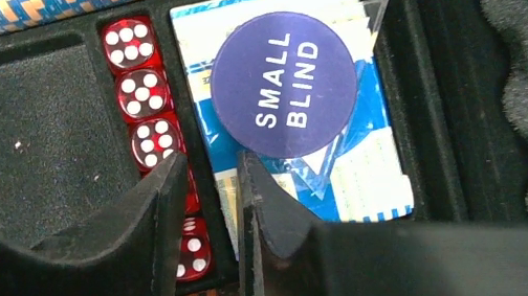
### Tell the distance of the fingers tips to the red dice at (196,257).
3.7 centimeters

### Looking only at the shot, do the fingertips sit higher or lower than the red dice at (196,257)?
higher

